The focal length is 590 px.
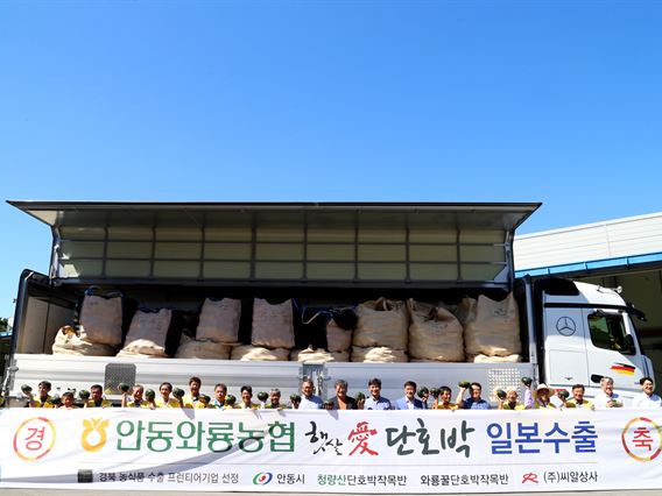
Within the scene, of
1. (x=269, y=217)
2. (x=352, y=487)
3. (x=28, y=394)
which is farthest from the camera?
(x=269, y=217)

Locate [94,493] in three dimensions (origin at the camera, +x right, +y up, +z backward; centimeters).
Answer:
(-242, -252, -612)

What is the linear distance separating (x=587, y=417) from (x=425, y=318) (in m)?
2.77

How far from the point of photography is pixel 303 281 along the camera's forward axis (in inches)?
372

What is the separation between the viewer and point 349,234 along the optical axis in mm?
9566

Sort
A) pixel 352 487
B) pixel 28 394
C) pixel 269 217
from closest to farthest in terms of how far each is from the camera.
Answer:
pixel 352 487 < pixel 28 394 < pixel 269 217

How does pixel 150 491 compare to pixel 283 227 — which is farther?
pixel 283 227

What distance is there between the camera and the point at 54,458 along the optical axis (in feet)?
21.0

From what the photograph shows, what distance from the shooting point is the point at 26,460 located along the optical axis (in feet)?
21.1

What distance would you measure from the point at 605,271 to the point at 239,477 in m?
13.0

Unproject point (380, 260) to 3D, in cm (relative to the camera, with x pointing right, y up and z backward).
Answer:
(80, -20, -952)

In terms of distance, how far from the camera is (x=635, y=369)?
8.18m

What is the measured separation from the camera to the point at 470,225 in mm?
9232

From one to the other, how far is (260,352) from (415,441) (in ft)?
9.21

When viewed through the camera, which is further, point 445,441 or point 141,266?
point 141,266

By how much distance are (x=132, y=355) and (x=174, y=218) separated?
226cm

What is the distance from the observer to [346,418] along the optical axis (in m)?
6.42

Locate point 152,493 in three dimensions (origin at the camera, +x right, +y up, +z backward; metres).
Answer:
(-1.84, -2.52, -6.11)

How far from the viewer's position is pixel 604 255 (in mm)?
22830

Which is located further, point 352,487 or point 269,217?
point 269,217

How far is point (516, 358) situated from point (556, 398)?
0.74m

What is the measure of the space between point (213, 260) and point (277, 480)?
4.34 meters

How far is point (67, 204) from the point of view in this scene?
867 centimetres
